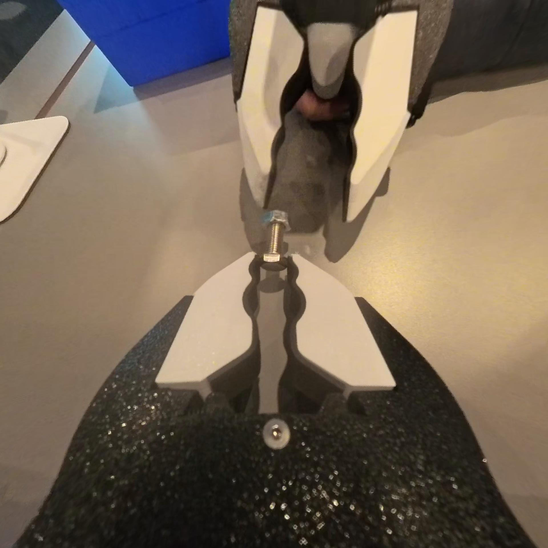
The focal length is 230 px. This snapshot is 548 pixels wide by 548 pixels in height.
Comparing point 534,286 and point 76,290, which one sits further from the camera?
point 76,290

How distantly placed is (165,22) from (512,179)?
0.35 meters

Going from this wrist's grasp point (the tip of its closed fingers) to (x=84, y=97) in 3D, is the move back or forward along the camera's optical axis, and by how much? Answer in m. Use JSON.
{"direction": "forward", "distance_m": 0.175}

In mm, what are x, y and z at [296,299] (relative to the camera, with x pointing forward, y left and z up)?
(101, -10, -11)

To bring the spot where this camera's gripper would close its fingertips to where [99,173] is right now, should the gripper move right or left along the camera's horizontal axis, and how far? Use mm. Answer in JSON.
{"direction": "left", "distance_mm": 188}

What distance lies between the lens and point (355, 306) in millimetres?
90

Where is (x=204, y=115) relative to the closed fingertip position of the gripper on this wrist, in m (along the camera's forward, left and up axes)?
(0.103, 0.075, 0.161)

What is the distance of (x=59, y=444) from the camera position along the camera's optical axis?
0.15 m

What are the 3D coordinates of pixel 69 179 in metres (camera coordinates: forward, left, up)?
(0.253, 0.225, 0.104)

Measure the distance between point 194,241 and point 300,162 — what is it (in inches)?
4.37

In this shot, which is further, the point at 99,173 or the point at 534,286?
the point at 99,173

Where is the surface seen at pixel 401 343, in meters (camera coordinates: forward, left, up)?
(0.075, -0.042, -0.023)

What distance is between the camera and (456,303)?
0.13 meters

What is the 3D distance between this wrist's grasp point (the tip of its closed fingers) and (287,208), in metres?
0.06

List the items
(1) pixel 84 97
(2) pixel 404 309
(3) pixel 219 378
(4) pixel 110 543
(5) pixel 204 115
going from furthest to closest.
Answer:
1. (1) pixel 84 97
2. (5) pixel 204 115
3. (2) pixel 404 309
4. (3) pixel 219 378
5. (4) pixel 110 543

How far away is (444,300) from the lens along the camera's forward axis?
0.436 ft

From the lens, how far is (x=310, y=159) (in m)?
0.19

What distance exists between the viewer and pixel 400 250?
0.15 metres

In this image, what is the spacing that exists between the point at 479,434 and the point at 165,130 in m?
0.35

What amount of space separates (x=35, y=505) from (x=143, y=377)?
16.7cm

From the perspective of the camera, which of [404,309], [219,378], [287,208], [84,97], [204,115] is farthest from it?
[84,97]

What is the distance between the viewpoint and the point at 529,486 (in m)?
0.10

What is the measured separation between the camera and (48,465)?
14.4cm

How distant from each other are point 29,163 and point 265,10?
331mm

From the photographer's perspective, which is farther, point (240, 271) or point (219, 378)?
point (240, 271)

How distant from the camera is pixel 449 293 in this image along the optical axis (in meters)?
0.13

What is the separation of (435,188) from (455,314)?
0.09 metres
